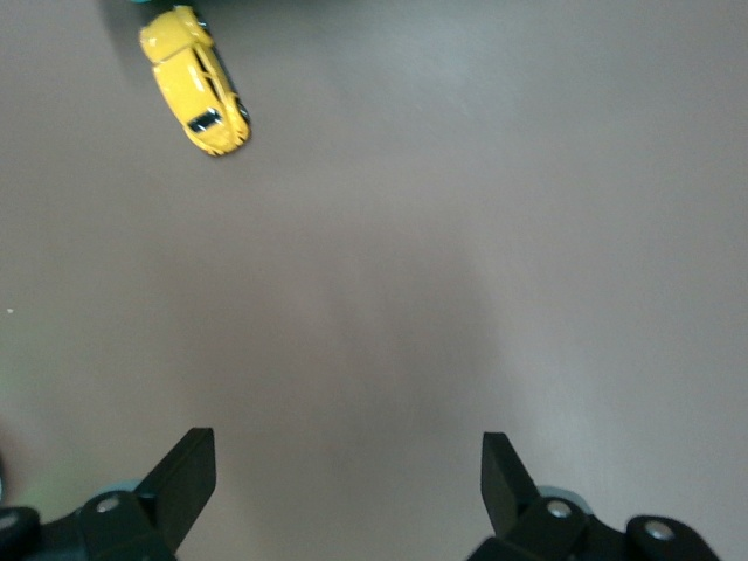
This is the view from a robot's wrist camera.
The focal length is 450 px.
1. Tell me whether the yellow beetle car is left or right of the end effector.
left
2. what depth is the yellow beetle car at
12.9 inches
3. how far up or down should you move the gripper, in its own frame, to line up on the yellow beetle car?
up: 7.9 inches
